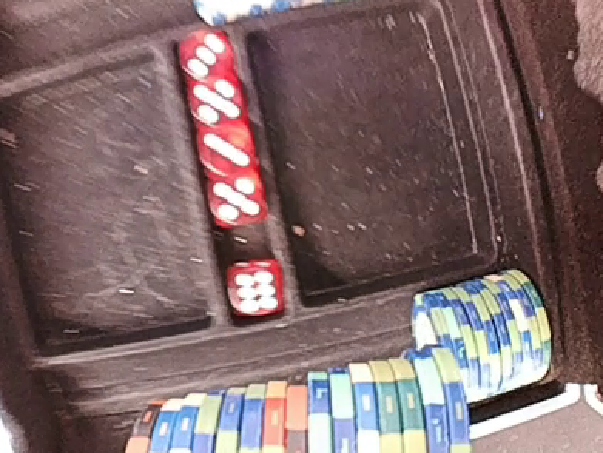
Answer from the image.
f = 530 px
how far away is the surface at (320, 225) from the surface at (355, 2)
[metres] 0.078
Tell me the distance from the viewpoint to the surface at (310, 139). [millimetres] 179
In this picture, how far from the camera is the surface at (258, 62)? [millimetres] 177
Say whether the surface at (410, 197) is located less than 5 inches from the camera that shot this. No
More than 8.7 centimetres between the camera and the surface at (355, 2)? Yes
